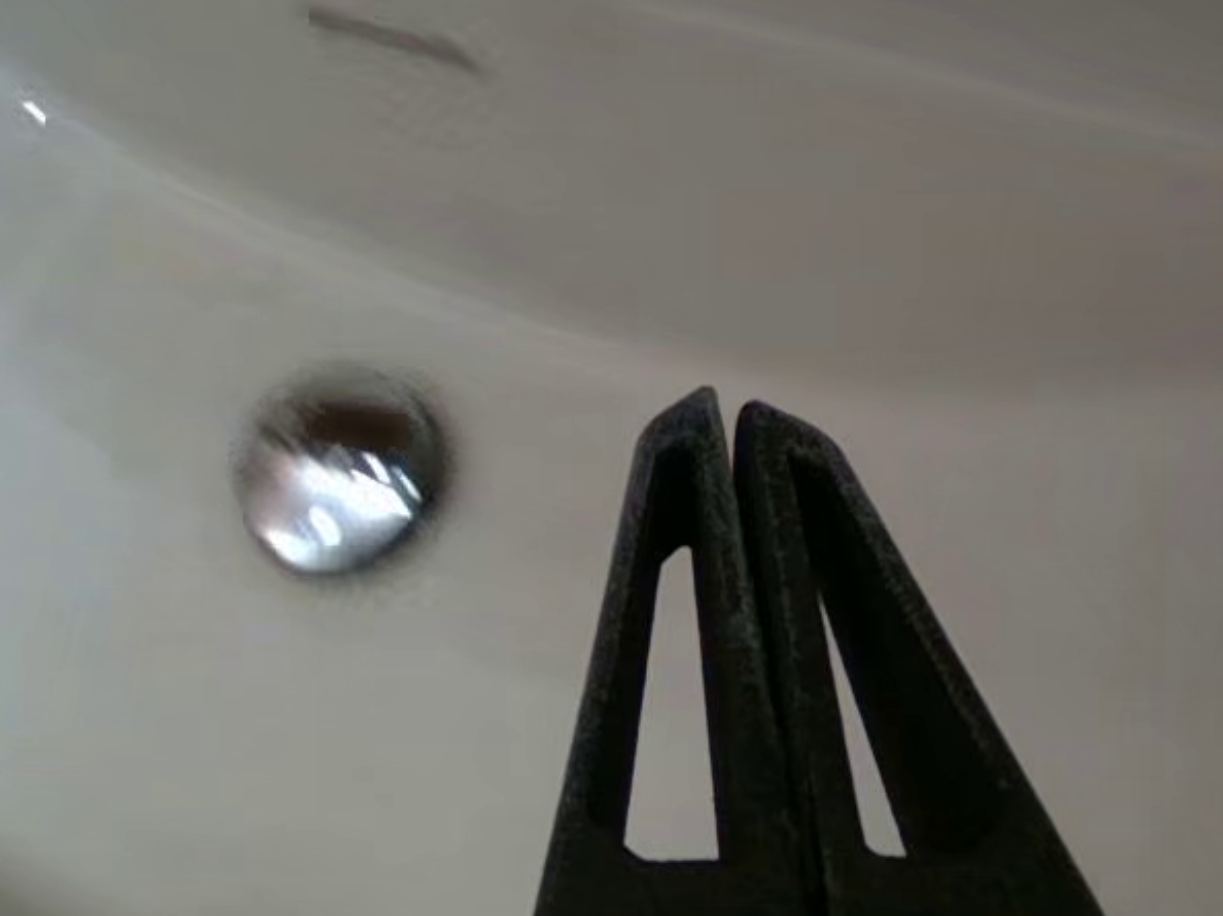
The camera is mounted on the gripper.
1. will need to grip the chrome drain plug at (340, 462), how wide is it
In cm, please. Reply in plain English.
The true width of the chrome drain plug at (340, 462) is 6.6 centimetres.
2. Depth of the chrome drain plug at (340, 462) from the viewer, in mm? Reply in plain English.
Along the camera's viewing axis, the chrome drain plug at (340, 462) is 405 millimetres out.
